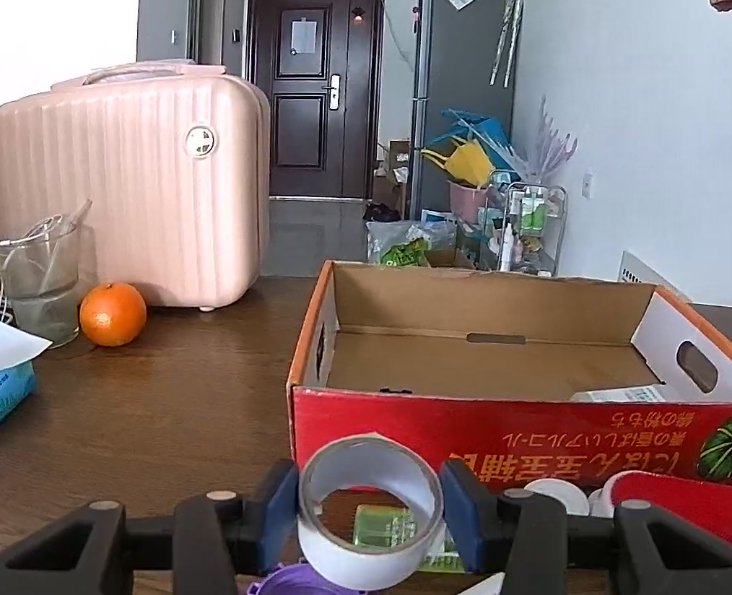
far object the point at (511, 455) vs the point at (289, 151)	The point at (289, 151)
the point at (626, 117) z-depth	152 centimeters
the point at (390, 45) depth estimate	433 centimeters
depth of the point at (360, 575)	13 centimeters
distance between the point at (390, 45) and the point at (289, 151)	130 centimeters
the point at (524, 31) camera range	265 centimeters
the point at (537, 12) observed depth	239 centimeters
